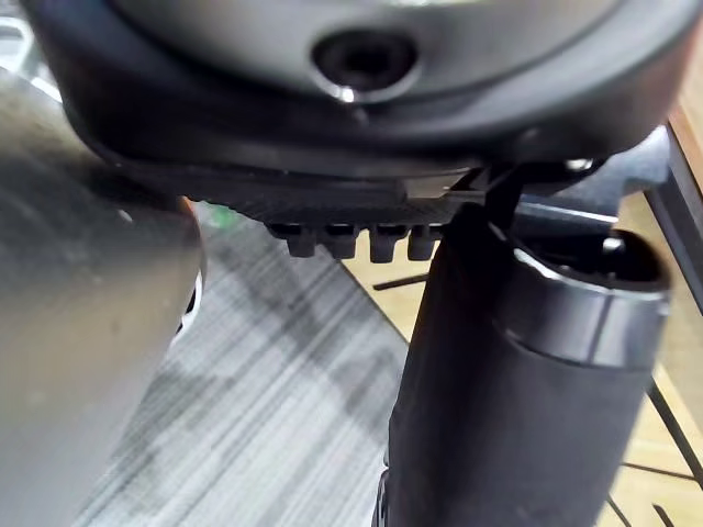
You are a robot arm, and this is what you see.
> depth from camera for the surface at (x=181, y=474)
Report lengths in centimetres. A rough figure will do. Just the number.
58
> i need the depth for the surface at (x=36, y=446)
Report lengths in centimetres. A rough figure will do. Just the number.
7
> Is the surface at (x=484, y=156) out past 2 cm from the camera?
yes
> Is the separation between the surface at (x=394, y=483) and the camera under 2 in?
no
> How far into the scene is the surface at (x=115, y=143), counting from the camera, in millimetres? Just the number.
50
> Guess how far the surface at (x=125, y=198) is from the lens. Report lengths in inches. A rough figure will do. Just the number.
3
